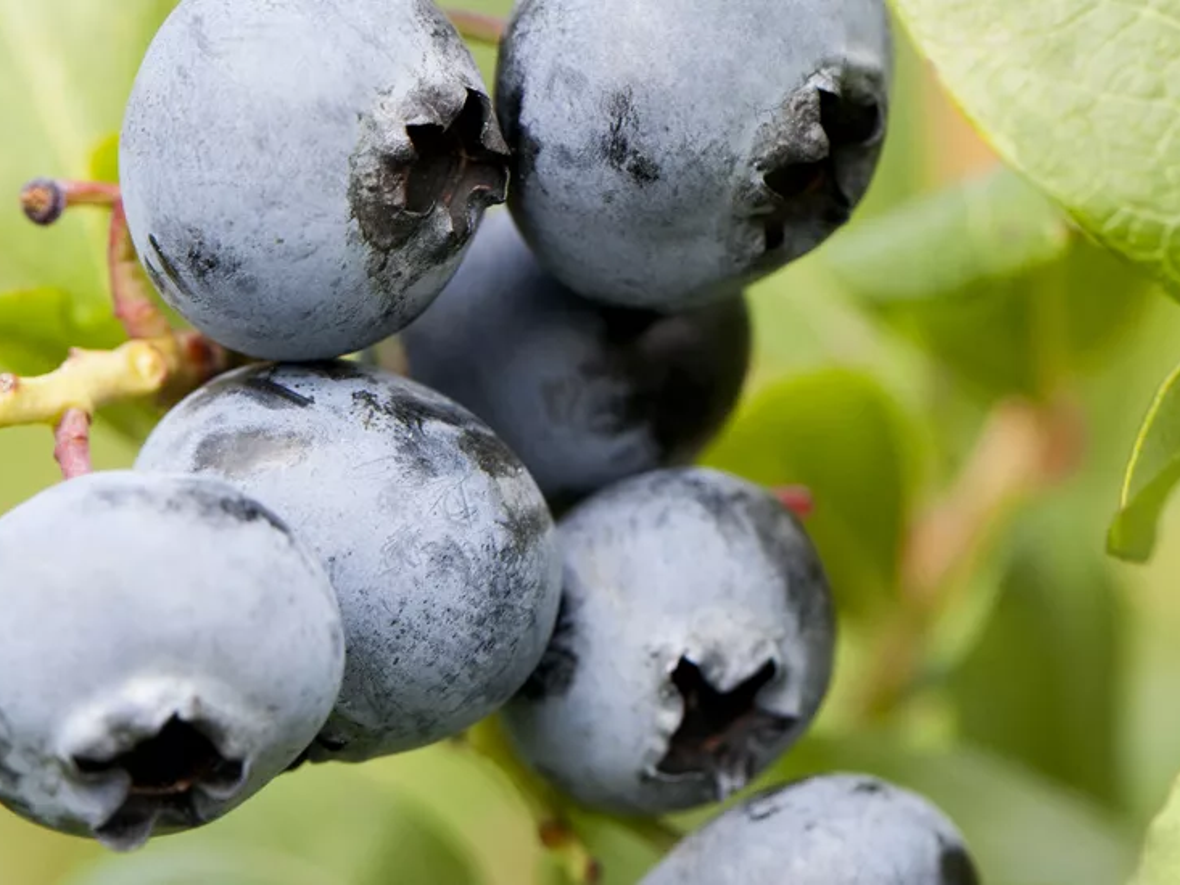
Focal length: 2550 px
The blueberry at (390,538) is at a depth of ninety millimetres.
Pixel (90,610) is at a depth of eighty-one millimetres.
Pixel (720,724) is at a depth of one hundred three millimetres.
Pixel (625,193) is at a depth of ninety-six millimetres.
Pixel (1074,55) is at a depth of ninety millimetres.
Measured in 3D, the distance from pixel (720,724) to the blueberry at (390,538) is twenty millimetres.
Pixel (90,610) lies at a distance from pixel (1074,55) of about thirty-nine millimetres.
